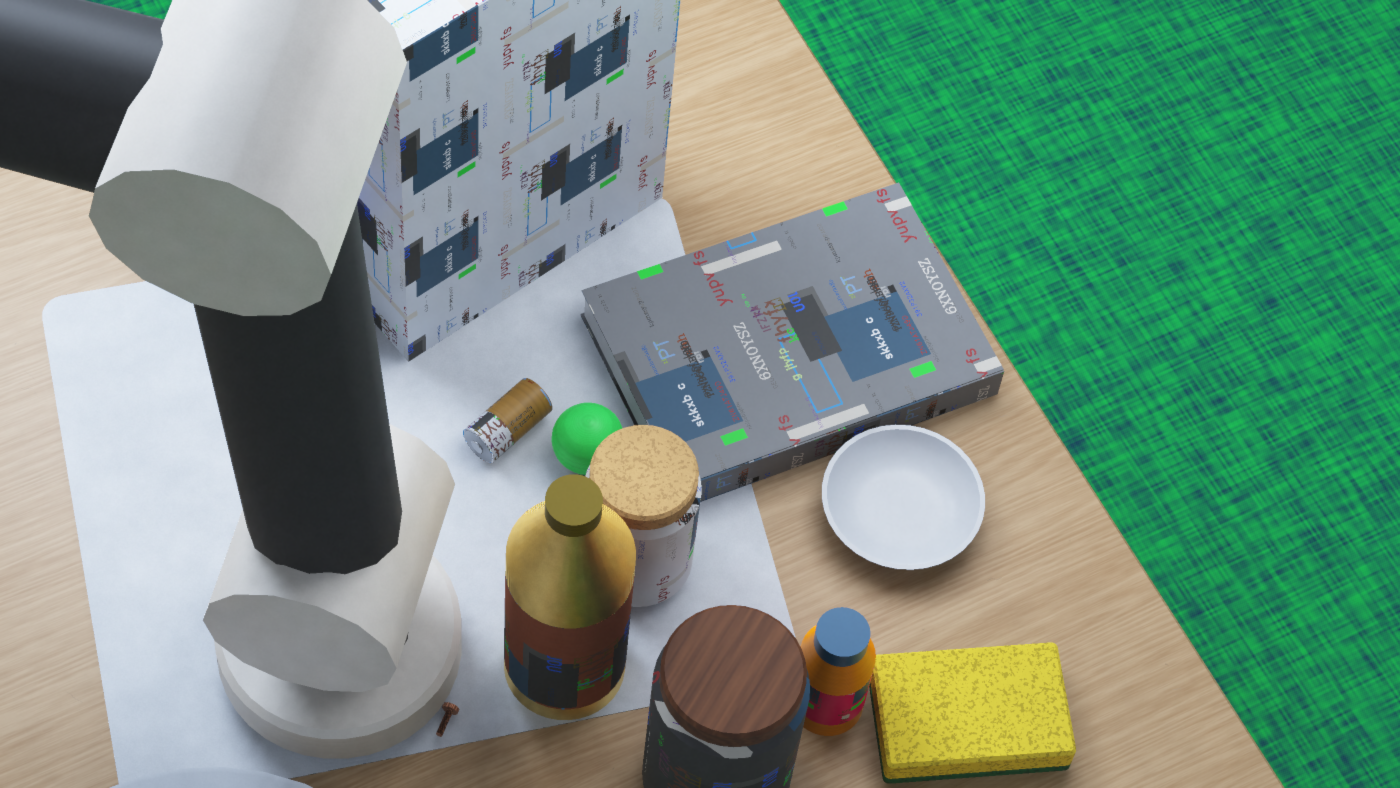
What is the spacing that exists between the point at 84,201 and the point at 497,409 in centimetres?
30.3

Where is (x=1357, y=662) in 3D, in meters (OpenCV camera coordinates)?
(0.579, 0.237, 2.689)

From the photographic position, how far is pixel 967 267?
2.873 m

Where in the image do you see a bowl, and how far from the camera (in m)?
(903, 497), 1.813 m

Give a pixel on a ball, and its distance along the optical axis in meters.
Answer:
(582, 434), 1.778 meters

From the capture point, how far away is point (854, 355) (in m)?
1.831

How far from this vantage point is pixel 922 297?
1855 millimetres

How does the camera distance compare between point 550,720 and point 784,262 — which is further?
point 784,262

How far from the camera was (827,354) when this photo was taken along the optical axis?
1830 millimetres

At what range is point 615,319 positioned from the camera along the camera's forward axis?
1833mm

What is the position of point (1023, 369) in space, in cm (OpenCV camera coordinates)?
(29.9, -2.3, 282.0)

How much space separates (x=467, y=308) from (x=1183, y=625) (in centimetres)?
105.7

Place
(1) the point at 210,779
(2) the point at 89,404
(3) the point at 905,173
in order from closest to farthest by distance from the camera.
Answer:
1. (1) the point at 210,779
2. (2) the point at 89,404
3. (3) the point at 905,173

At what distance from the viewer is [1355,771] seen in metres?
2.636

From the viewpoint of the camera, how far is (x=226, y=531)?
69.97 inches

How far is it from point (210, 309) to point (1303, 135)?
1805 millimetres

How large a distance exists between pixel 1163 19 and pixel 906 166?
1.062ft

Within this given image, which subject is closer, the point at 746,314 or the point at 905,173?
the point at 746,314

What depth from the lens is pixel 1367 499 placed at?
2773mm
